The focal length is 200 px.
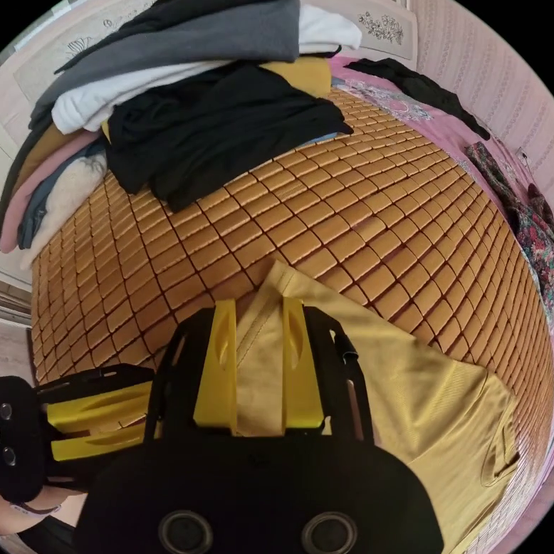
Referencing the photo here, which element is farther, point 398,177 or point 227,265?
point 398,177

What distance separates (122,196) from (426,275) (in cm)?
36.1

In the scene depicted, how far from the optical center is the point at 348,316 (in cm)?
14.5

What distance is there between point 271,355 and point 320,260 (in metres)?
0.08

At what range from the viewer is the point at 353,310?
0.15 metres

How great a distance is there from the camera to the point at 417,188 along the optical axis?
0.21 m

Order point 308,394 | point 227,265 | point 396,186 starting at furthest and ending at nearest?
1. point 396,186
2. point 227,265
3. point 308,394

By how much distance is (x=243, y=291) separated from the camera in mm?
153

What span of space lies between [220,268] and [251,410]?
11.1 centimetres

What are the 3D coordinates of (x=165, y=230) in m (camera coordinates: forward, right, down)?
(0.179, -0.110, -0.049)

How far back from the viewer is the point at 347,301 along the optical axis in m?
0.15

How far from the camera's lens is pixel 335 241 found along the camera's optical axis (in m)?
0.17

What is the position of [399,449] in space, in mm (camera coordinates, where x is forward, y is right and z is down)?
(101, 99, 126)

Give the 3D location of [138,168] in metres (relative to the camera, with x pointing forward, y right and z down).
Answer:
(0.168, -0.145, -0.123)

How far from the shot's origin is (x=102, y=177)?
0.763 ft

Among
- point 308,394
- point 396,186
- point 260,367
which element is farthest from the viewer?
point 396,186

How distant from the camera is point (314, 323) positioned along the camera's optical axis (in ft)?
0.31

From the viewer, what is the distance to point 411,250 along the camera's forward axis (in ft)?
0.55

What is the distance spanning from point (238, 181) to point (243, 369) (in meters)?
0.19

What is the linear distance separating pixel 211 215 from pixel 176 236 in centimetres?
3.9

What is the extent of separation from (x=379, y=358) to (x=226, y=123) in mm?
253

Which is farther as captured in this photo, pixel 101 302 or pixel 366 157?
pixel 366 157

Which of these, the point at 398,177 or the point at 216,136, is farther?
the point at 398,177
